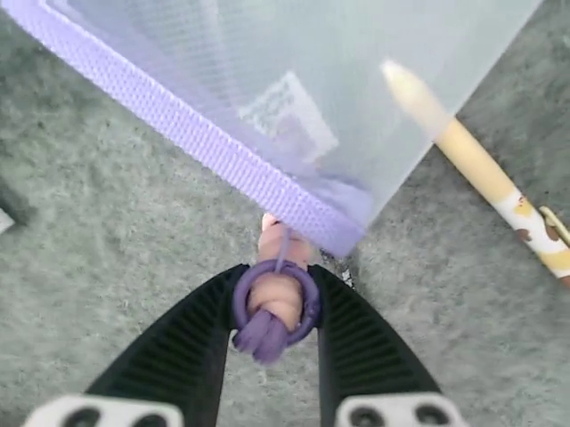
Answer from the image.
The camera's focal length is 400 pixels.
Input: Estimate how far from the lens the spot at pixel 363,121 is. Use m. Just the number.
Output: 0.148
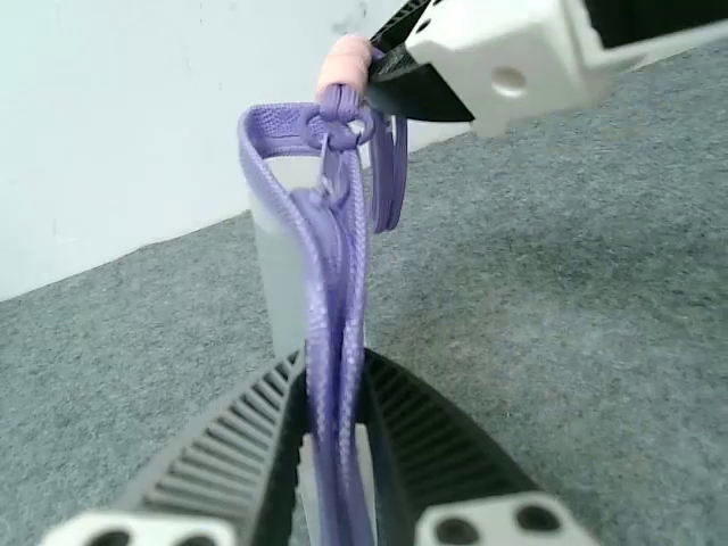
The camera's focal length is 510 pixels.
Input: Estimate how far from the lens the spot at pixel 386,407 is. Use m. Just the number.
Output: 0.104
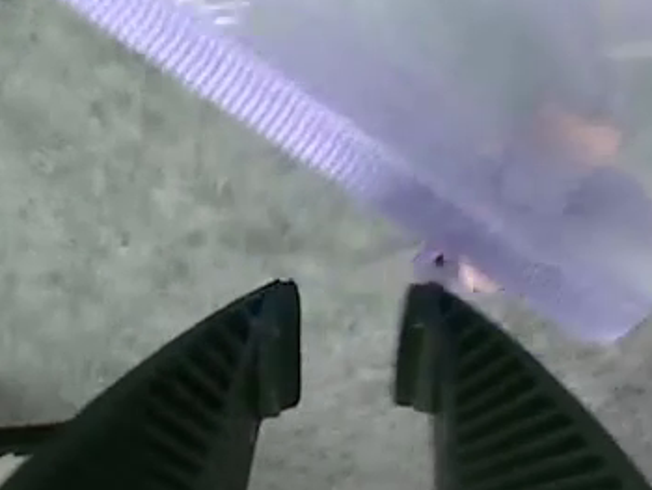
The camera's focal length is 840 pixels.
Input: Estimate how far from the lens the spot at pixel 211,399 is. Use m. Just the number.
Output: 0.105
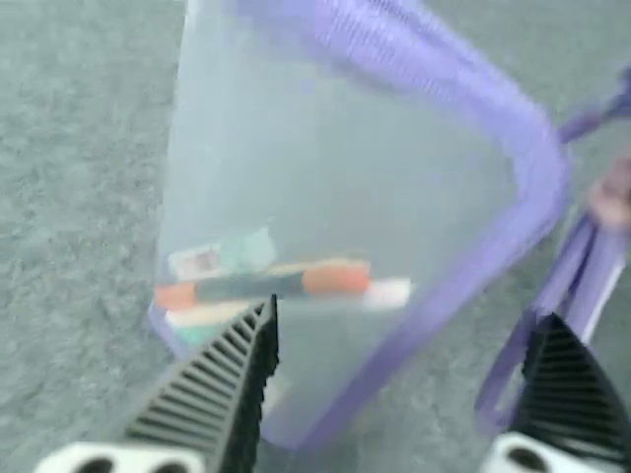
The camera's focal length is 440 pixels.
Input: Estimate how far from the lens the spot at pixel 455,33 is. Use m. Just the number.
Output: 0.467
